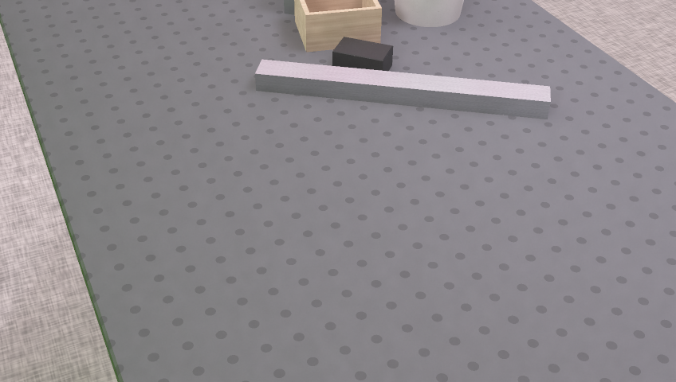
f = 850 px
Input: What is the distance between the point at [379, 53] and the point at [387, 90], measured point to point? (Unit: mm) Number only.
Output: 53
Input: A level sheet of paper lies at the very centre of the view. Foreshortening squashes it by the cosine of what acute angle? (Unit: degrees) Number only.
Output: 51
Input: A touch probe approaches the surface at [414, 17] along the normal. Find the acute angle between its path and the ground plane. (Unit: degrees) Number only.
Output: 8
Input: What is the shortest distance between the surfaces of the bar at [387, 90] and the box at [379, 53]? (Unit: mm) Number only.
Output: 11
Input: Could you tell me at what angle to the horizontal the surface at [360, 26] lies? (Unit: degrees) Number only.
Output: 90
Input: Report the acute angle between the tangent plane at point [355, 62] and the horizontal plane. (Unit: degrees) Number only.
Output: 90
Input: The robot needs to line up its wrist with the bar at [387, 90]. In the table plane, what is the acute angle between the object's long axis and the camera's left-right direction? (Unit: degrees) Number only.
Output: 10
